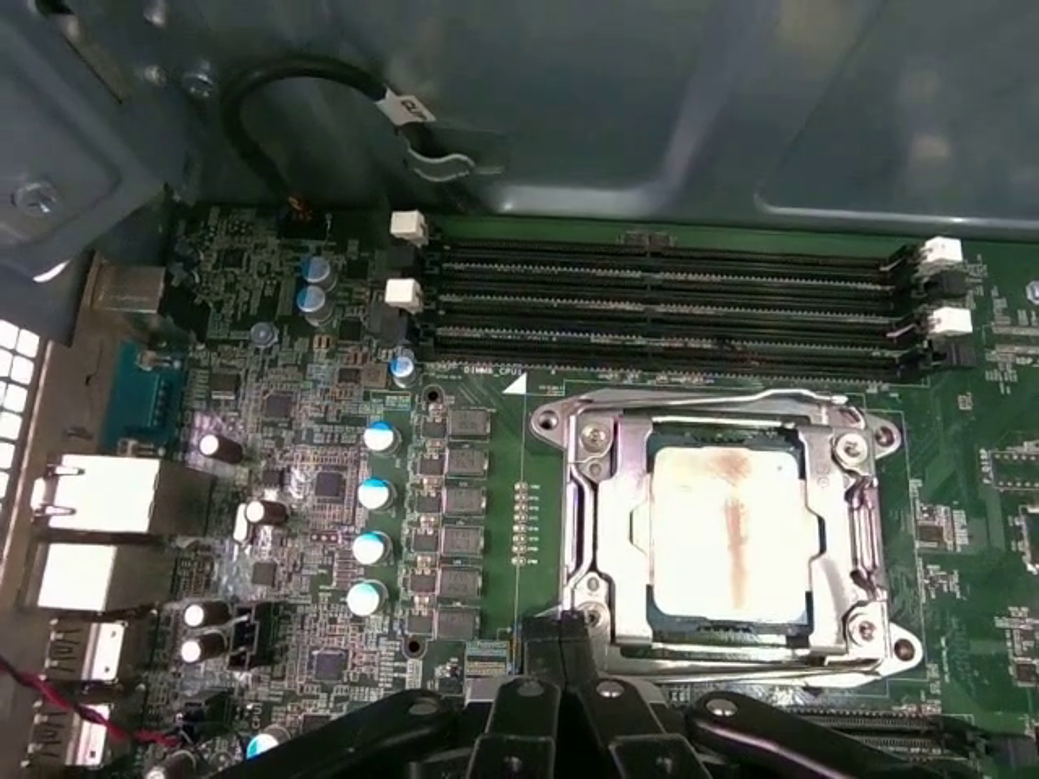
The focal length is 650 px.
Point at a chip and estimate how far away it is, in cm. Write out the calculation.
Position in the image: (460, 542)
Edges: (440, 541), (482, 541)
Span in pixels = 482 − 440 = 42 px
True span ≈ 1.1 cm
Distance = focal length × true span / span in pixels = 650 × 1.1 / 42 = 17.0 cm
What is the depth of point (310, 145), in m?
0.165
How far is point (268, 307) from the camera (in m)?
0.185
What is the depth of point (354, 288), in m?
0.187
